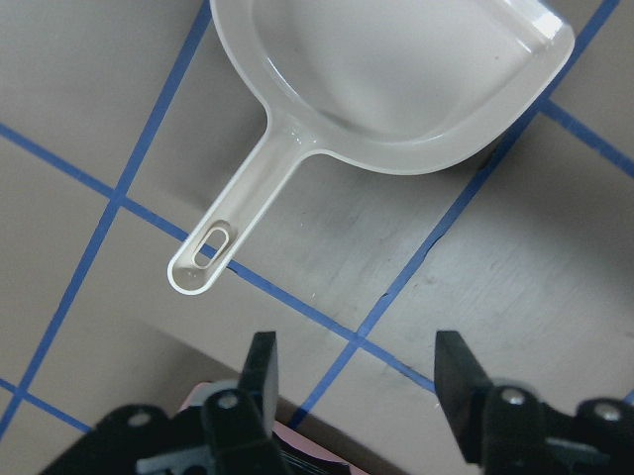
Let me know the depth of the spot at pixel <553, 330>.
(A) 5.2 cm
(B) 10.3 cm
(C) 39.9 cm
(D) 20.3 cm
C
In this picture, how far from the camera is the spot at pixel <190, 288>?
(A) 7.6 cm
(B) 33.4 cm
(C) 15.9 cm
B
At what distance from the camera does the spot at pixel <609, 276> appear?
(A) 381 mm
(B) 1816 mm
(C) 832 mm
A
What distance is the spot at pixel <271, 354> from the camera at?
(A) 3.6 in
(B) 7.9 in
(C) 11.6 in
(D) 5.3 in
D
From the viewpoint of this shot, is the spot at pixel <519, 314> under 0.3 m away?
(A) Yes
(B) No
B
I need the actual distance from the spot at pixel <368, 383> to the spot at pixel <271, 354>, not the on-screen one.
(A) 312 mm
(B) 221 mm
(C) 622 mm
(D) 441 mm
A
